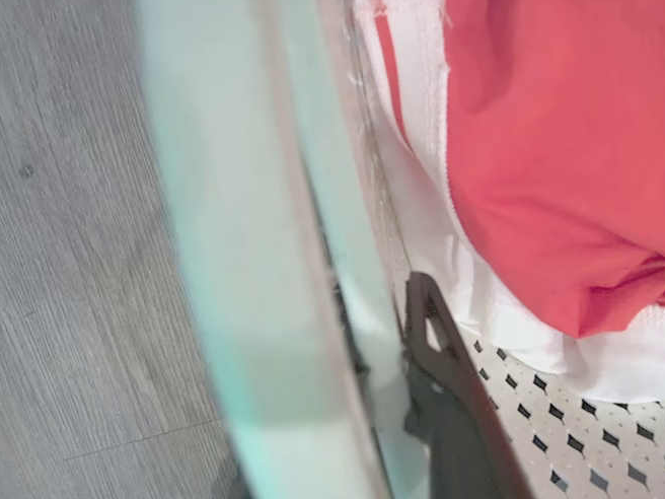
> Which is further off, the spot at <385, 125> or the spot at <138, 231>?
The spot at <138, 231> is further away.
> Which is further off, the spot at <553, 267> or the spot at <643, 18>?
The spot at <553, 267> is further away.
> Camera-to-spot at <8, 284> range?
Roughly 41.4 cm.
